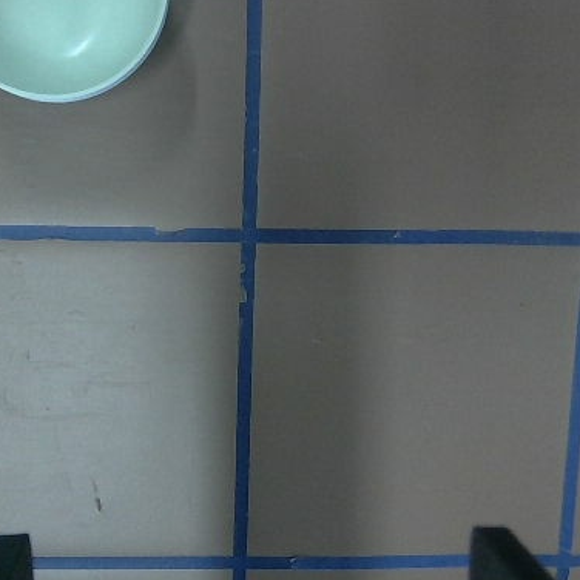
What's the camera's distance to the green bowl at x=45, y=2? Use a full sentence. The green bowl appears at a camera distance of 18.1 inches.
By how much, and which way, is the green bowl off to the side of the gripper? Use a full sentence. The TCP must translate sideways to align with the green bowl, by 4.3 inches left.
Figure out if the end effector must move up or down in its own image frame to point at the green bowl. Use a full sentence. Seen from the hand camera, aiming at the green bowl calls for a shift up.
